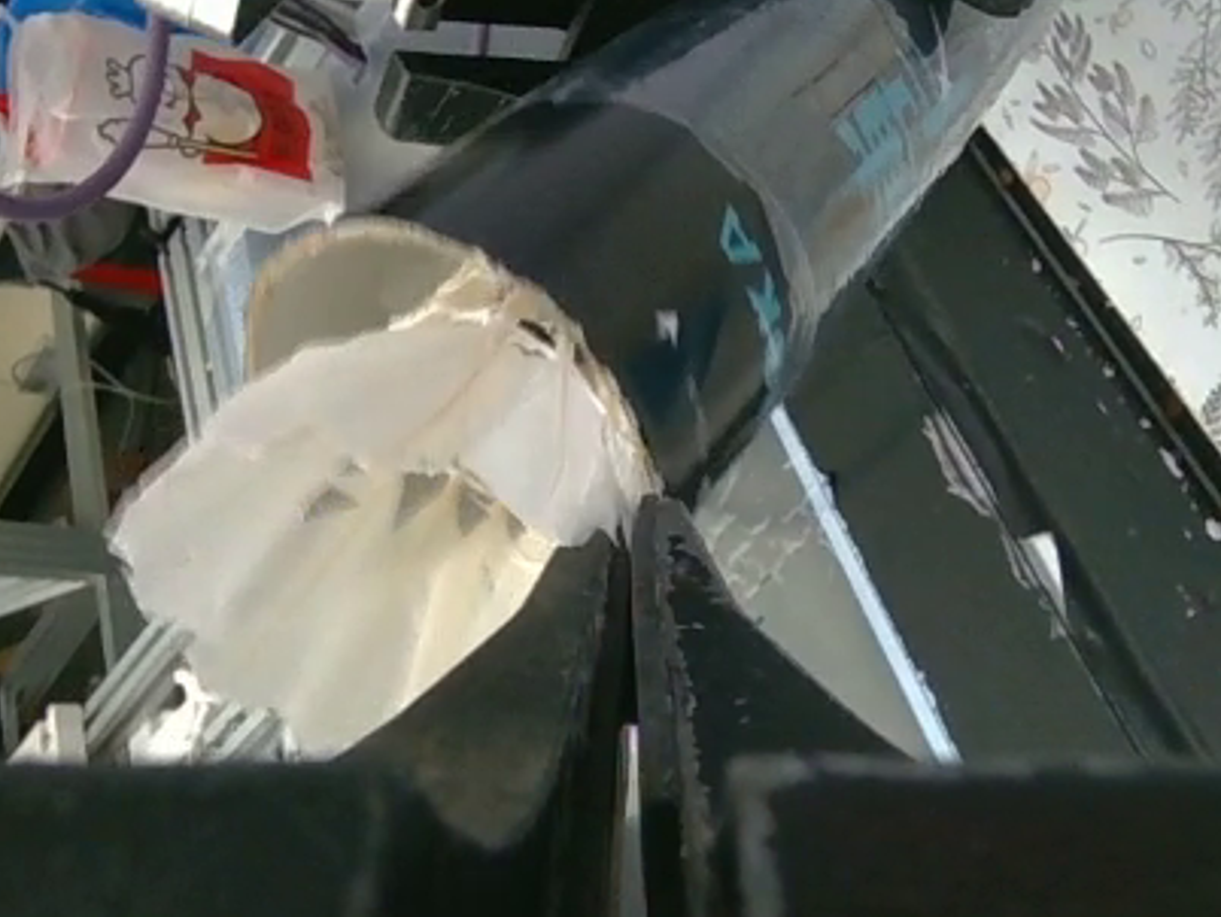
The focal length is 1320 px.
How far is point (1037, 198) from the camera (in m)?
0.477
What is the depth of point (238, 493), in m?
0.153
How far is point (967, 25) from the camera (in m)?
0.280
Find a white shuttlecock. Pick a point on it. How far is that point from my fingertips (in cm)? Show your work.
Where the fingertips would meet: pixel (637, 508), depth ≈ 14.9 cm
White shuttlecock: pixel (359, 496), depth ≈ 15.4 cm
Ahead = object depth - fingertip depth = 15.4 - 14.9 = 0.5 cm
Right of the fingertips ≈ -3.2 cm
Down from the fingertips ≈ -0.1 cm
Straight-line distance = sqrt(ahead^2 + right^2 + down^2) = sqrt(0.5^2 + (-3.2)^2 + (-0.1)^2) = 3.2 cm
